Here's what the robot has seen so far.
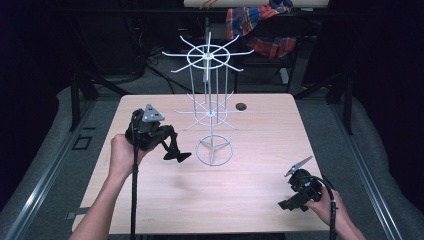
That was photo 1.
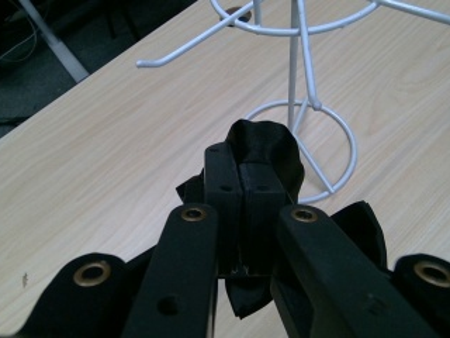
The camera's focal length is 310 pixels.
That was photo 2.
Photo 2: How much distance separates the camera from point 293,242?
The camera is 69 mm from point 293,242.

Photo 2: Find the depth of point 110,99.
Roughly 438 mm.

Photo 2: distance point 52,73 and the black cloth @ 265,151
Around 1670 mm.

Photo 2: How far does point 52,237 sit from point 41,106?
About 1271 mm, straight-line.

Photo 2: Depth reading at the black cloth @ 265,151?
Its depth is about 114 mm.

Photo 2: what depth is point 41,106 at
It's 1372 mm away.

